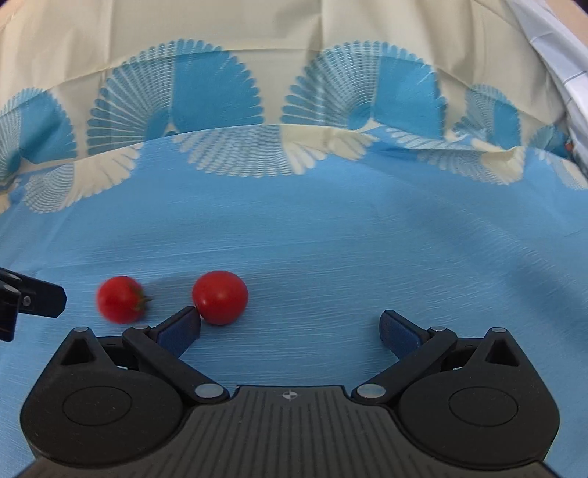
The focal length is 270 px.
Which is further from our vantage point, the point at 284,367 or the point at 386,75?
the point at 386,75

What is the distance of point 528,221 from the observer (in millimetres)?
227

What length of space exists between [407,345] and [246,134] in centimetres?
29.5

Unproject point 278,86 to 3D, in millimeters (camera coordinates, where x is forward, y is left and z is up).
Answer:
(341, 19, 226)

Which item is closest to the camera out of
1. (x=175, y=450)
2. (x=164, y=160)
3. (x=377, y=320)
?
(x=175, y=450)

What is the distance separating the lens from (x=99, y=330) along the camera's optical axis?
137mm

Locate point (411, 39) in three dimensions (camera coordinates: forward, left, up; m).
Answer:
(0.300, -0.181, 0.314)

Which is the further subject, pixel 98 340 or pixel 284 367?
pixel 284 367

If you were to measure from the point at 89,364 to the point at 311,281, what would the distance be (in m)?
0.13

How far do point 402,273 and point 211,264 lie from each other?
0.13 meters

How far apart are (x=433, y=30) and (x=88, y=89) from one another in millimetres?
544

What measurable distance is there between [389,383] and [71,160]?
1.607 ft

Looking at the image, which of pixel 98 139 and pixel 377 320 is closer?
pixel 377 320

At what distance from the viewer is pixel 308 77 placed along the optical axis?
0.34 meters

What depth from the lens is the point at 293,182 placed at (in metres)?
0.26

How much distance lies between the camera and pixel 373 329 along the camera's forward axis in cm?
14.2

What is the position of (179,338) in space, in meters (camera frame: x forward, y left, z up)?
(0.102, 0.046, -0.038)

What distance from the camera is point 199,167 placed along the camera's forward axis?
300mm

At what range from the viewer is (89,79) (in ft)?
0.88

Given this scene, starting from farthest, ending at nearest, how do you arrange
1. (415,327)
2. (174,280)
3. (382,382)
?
(174,280) → (415,327) → (382,382)

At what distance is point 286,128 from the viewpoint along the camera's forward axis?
12.68 inches

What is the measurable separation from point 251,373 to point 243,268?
75 mm

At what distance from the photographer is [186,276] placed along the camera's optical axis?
6.87 inches
